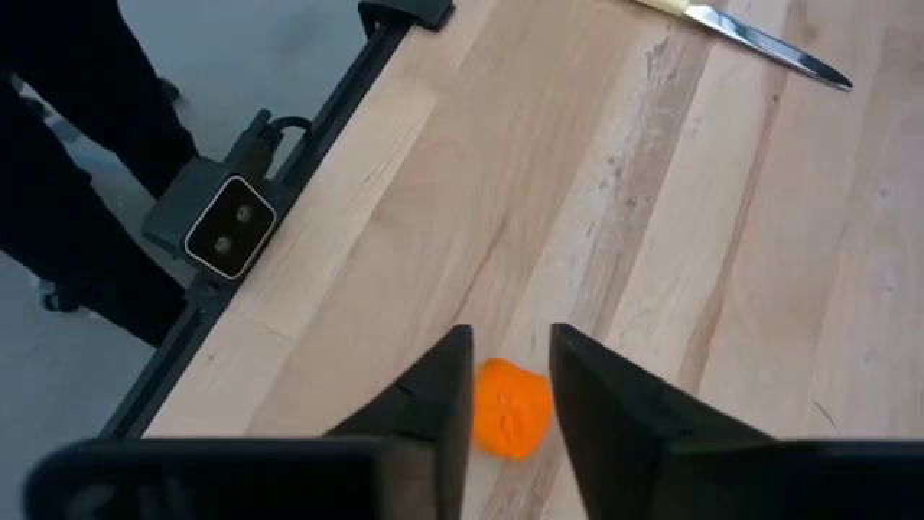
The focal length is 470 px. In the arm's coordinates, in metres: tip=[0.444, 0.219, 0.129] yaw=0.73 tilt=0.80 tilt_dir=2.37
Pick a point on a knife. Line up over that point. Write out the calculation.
Knife: pixel (726, 22)
Spot straight below the gripper: (505, 403)
Offset right in the image ~ 0.148 m
Offset up in the image ~ 0.233 m
Image right, in the arm's axes = (cos(yaw), sin(yaw)) = (cos(0.73), sin(0.73)) = (0.745, 0.667)
Image up, in the arm's axes = (-sin(yaw), cos(yaw)) = (-0.667, 0.745)
Move = offset right * image right + offset up * image up = 0.148 * (0.745, 0.667) + 0.233 * (-0.667, 0.745) = (-0.045, 0.272) m
New position = tip + move = (0.444, 0.219) + (-0.045, 0.272) = (0.399, 0.491) m
Length of the move = sqrt((-0.045)**2 + 0.272**2) = 0.276 m
Lined up already (within 0.02 m)? 0.276 >= 0.02, so no
